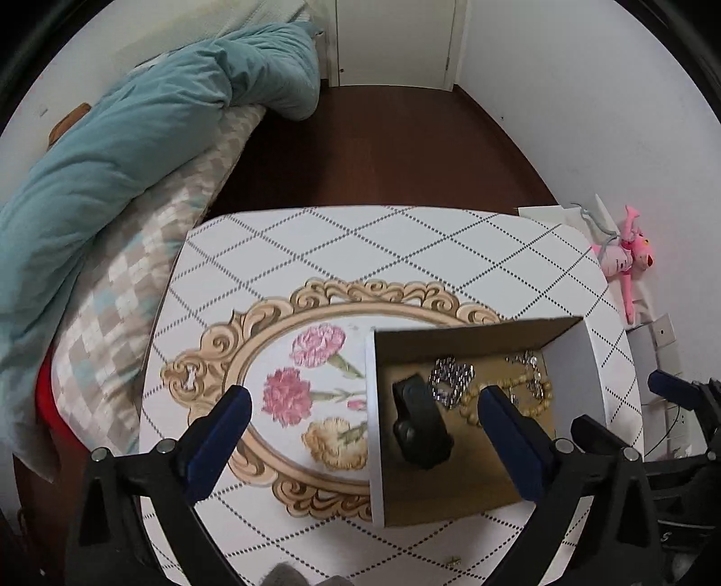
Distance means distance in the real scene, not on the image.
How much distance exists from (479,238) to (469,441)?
0.219 meters

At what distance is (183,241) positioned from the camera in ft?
1.024

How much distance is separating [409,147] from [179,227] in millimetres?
1145

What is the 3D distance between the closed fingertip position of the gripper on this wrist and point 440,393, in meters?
0.111

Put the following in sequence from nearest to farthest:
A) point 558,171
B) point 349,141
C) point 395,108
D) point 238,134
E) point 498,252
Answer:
point 498,252 < point 238,134 < point 558,171 < point 349,141 < point 395,108

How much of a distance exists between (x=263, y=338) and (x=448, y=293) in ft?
0.590

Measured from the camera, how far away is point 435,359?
0.222 meters

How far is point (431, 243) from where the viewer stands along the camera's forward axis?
0.950ft

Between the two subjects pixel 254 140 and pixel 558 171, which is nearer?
pixel 558 171

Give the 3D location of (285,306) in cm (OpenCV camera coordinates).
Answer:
(-7.4, 0.0, 25.4)

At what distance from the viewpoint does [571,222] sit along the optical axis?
2.088 feet

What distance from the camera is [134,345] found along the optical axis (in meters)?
0.236

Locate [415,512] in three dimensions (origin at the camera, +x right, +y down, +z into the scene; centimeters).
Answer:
(3.3, 12.9, 13.6)

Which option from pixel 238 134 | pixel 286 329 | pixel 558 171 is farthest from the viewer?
pixel 558 171

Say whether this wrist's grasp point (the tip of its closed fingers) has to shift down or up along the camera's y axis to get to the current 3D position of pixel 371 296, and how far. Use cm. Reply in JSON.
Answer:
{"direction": "up", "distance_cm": 4.4}

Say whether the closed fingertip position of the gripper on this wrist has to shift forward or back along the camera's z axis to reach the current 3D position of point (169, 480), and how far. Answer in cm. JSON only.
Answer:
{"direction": "back", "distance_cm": 8.2}

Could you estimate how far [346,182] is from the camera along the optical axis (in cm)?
100.0

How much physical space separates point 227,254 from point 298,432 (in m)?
0.205

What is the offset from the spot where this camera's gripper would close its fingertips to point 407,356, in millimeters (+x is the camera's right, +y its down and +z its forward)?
(35, 4, 81)

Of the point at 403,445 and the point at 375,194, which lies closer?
the point at 403,445

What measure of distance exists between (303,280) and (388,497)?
0.210 metres

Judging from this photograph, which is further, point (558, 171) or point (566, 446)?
point (558, 171)

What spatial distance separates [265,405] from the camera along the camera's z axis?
0.212 meters

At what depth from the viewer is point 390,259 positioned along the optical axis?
27.9 cm

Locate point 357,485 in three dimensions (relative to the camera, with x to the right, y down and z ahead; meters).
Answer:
(-0.004, 0.140, 0.184)

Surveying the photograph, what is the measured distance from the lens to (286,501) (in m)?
0.175

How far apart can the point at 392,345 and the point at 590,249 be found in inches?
13.76
